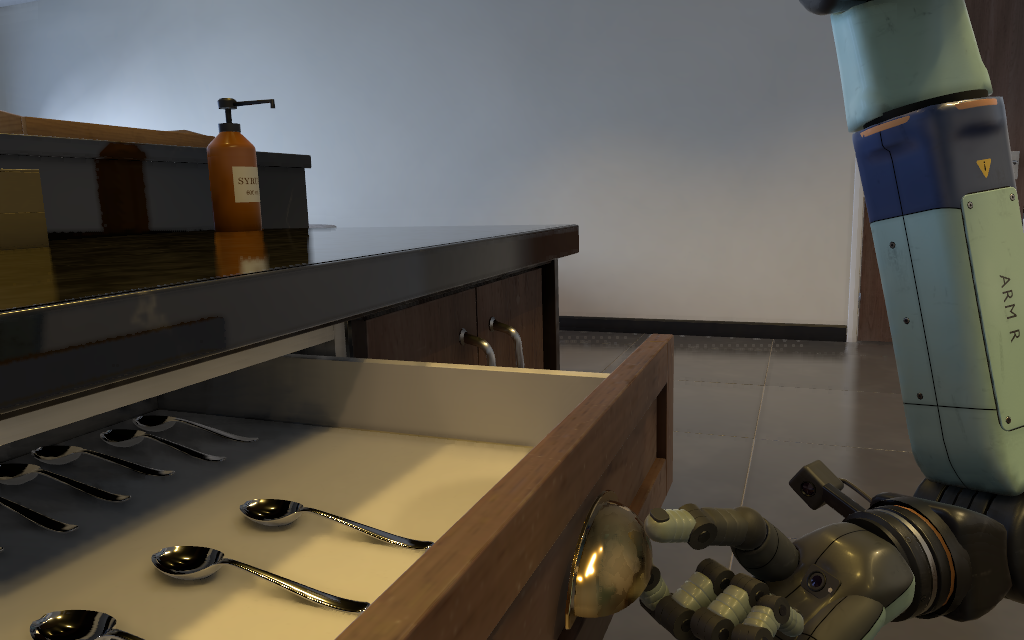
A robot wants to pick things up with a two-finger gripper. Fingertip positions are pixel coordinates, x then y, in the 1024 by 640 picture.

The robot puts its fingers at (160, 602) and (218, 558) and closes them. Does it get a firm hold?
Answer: No

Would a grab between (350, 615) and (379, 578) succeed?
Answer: No

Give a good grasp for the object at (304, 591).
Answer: [[239, 599], [273, 570]]

